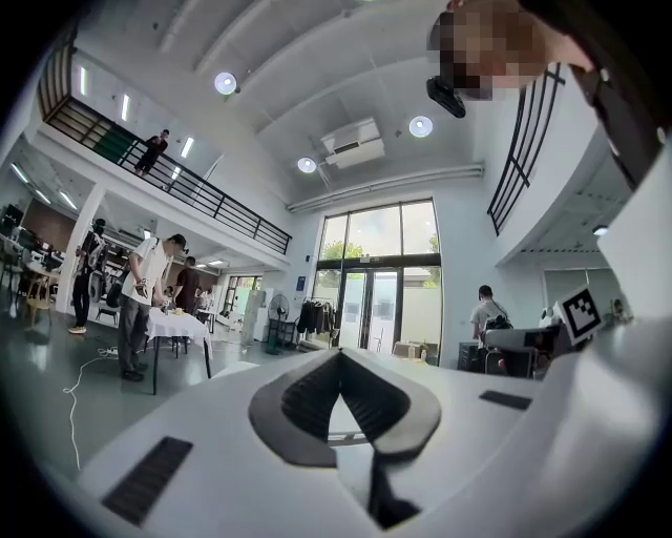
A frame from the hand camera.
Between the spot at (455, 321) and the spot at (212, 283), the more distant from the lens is the spot at (212, 283).
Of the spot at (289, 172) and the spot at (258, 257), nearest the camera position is the spot at (258, 257).
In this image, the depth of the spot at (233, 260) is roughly 5.56 m.
